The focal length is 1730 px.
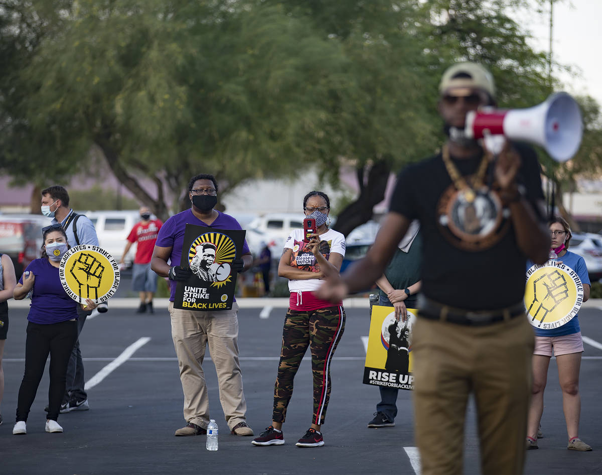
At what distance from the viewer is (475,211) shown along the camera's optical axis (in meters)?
6.52

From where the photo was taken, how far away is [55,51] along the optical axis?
40281mm

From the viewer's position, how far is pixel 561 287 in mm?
13141

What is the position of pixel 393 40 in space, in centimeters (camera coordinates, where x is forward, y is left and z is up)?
(4384, -235, 498)

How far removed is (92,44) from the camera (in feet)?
128

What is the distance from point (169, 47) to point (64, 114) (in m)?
4.30

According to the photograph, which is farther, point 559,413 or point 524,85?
point 524,85

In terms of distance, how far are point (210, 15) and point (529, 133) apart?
3640 centimetres

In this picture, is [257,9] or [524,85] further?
[524,85]

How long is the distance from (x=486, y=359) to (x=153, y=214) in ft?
112

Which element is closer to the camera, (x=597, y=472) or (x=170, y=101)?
(x=597, y=472)

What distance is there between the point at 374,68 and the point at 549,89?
1266 cm

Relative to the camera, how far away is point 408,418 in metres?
15.8

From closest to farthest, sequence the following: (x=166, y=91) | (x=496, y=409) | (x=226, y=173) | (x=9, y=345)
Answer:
(x=496, y=409)
(x=9, y=345)
(x=166, y=91)
(x=226, y=173)

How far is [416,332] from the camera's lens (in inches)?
275

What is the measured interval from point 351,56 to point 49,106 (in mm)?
7483

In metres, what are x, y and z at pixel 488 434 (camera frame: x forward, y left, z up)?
(6.80, -0.74, -0.77)

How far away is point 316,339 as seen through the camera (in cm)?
1322

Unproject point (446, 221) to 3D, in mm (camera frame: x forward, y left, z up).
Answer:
(6660, -561, 61)

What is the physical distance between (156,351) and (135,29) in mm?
15641

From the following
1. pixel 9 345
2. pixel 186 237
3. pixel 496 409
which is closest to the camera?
pixel 496 409

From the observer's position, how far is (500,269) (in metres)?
6.59

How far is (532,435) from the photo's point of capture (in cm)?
1295
